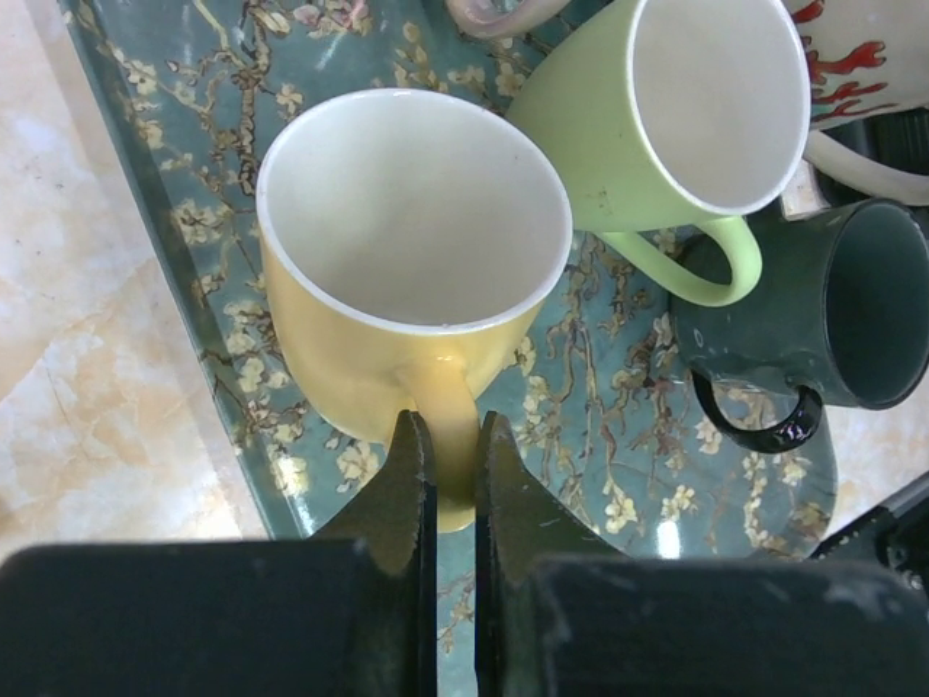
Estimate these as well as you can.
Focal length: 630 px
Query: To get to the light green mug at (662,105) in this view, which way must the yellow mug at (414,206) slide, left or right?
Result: Right
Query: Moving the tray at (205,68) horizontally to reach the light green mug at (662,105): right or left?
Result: Right
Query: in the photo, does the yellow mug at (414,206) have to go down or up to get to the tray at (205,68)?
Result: Up
